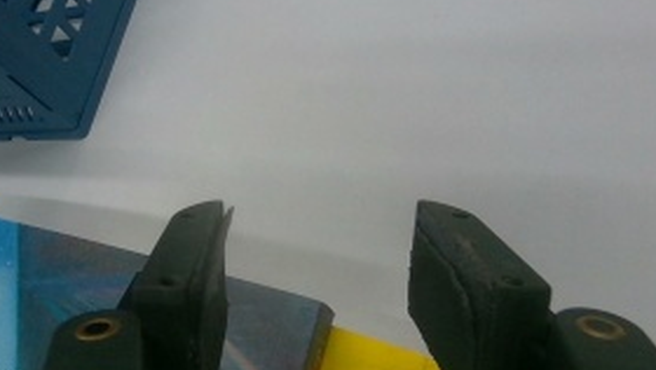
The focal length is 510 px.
Prompt: Pixel column 270, row 235 is how far from pixel column 563, row 197? Use inches. Just the number.
Response: 4

Prompt: Say how far pixel column 502, row 139 is from pixel column 120, row 118. Use inches. Just the number.
Response: 6

Prompt: Relative to pixel column 502, row 139, how far back does pixel column 144, row 76 sit? Use inches. Just the number.
Response: 2

Prompt: Work out how far pixel column 401, row 204 is from the camera's viewpoint. Use inches. Just the number.
Response: 7

